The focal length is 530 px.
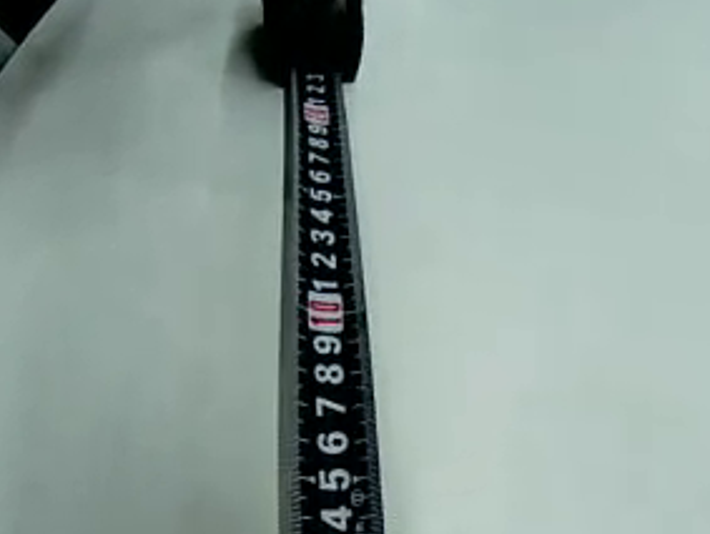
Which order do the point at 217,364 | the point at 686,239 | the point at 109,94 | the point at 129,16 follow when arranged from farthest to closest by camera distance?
the point at 129,16
the point at 109,94
the point at 686,239
the point at 217,364

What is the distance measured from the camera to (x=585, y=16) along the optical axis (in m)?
0.316

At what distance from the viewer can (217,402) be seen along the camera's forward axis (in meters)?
0.151

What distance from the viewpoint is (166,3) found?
323 millimetres

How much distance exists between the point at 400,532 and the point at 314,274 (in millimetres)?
81

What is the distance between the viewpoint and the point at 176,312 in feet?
0.557

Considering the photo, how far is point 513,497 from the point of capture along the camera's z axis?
134 mm

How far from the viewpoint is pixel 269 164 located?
211mm

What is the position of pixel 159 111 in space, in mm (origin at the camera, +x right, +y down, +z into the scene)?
(-91, -80, 239)

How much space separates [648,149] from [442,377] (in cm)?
16.7

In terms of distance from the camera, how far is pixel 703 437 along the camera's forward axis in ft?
0.472

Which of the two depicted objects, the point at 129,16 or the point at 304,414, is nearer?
the point at 304,414

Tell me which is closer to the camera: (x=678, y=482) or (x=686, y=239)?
(x=678, y=482)

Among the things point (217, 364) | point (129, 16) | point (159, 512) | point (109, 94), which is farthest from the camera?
point (129, 16)

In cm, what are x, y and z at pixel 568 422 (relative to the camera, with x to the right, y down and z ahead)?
(6.5, 4.4, 14.7)

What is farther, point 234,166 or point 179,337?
point 234,166

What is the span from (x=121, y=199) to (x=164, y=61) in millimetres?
111

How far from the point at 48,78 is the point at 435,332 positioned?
0.906 ft

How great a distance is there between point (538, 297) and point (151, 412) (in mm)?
131

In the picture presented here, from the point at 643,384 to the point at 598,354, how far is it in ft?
0.062

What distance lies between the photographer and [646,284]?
179 millimetres

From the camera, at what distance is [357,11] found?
226mm

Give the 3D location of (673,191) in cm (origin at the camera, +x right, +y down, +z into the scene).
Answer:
(14.3, -4.3, 21.2)
